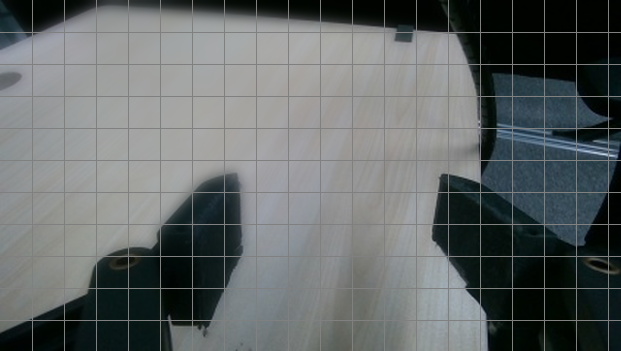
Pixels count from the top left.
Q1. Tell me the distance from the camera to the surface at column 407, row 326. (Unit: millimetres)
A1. 165 mm or so.

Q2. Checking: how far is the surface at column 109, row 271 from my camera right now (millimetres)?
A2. Around 64 mm.

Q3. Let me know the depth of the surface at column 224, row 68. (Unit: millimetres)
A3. About 367 mm.

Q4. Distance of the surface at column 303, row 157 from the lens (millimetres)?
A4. Around 258 mm.

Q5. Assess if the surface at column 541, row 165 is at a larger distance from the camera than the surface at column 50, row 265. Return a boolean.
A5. true

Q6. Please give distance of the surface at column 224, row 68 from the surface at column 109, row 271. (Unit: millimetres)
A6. Roughly 341 mm in a straight line.

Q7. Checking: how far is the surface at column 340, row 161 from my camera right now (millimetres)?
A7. About 253 mm from the camera.

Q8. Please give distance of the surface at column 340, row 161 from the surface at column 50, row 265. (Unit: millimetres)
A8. Just about 206 mm.

